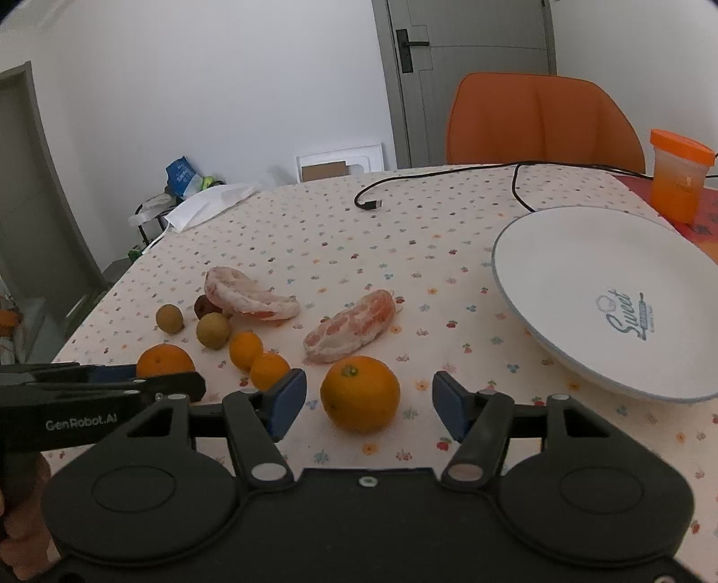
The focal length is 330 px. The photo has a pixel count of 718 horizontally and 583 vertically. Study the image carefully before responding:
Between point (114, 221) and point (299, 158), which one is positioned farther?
point (114, 221)

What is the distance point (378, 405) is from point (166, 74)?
2.103m

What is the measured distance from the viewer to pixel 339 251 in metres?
0.315

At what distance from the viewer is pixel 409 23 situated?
1.167 metres

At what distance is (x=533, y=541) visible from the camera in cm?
3.6

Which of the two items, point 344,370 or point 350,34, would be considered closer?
point 344,370

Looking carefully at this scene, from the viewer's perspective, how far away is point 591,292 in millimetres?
204

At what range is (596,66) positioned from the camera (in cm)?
84.5

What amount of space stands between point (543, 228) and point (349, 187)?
0.300 meters

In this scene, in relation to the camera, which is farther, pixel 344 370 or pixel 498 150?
pixel 498 150

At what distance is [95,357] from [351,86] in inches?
62.65

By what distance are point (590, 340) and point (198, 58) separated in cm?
201.3

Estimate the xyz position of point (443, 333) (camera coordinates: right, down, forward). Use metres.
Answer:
(0.048, 0.024, 0.209)

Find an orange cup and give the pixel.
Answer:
(680, 175)

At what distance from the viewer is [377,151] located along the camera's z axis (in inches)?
61.62

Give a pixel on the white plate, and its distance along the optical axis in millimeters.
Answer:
[584,287], 209 millimeters

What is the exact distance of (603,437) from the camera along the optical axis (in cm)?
6.0

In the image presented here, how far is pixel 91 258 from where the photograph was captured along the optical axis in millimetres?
1934

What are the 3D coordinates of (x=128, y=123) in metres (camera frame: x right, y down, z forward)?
(-1.514, -1.089, 1.490)
